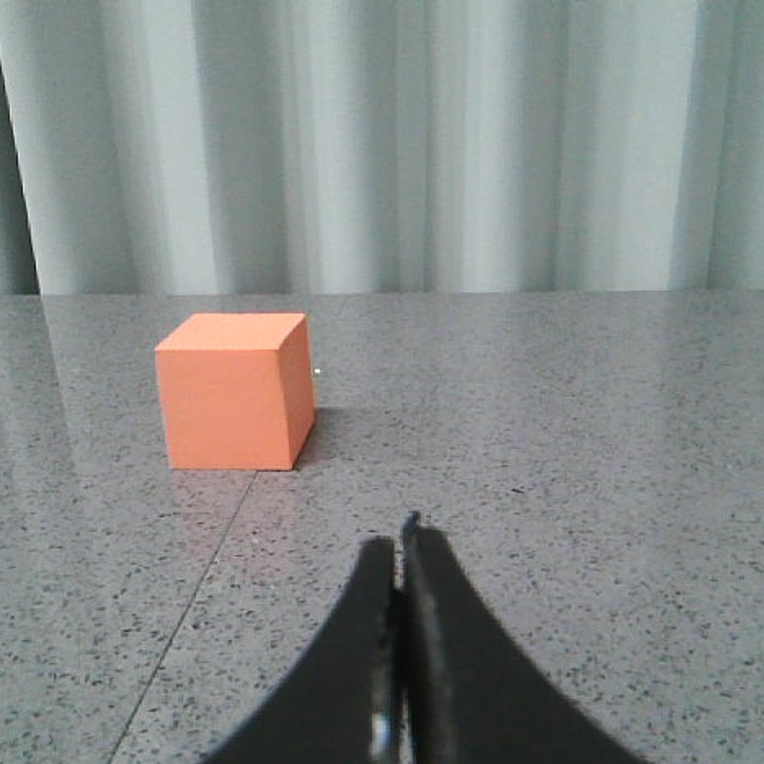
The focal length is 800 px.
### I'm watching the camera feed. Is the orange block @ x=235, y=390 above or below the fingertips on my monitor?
The orange block @ x=235, y=390 appears above the fingertips in the picture.

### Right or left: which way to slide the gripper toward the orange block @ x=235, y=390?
I'd say left.

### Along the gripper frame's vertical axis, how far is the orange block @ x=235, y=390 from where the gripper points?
Move 0.069 metres down.

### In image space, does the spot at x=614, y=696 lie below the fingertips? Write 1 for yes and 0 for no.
1.

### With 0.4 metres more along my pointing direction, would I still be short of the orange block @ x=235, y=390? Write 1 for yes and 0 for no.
0

